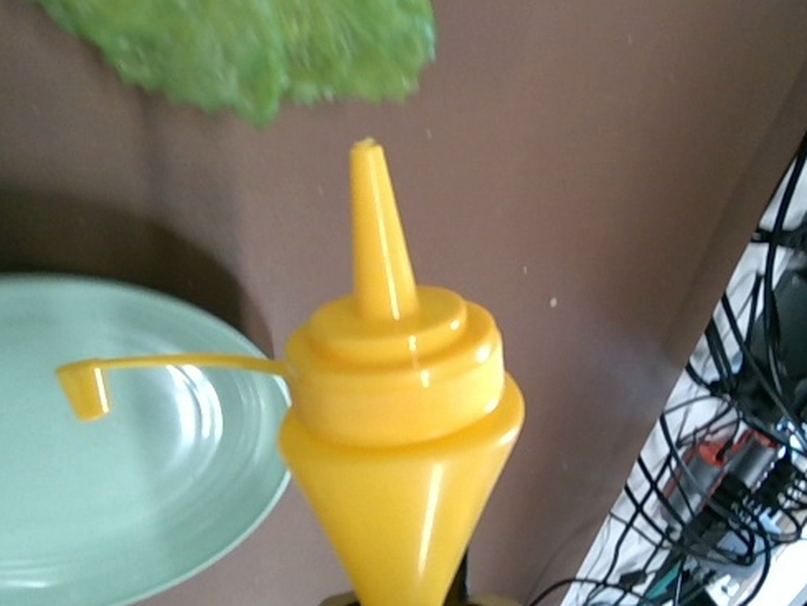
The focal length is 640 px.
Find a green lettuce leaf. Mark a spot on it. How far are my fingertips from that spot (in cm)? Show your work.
Where the fingertips would meet: at (433, 570), depth ~ 16.4 cm
Green lettuce leaf: at (246, 25), depth ~ 18.4 cm
Ahead = object depth - fingertip depth = 18.4 - 16.4 = 2.0 cm
Right of the fingertips ~ -5.6 cm
Down from the fingertips ~ -15.0 cm
Distance = sqrt(ahead**2 + right**2 + down**2) = sqrt(2.0**2 + (-5.6)**2 + (-15.0)**2) = 16.1 cm
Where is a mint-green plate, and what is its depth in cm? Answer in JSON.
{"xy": [73, 517], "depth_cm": 30.1}
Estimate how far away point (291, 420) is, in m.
0.114
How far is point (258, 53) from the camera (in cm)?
18.7
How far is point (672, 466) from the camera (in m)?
0.584
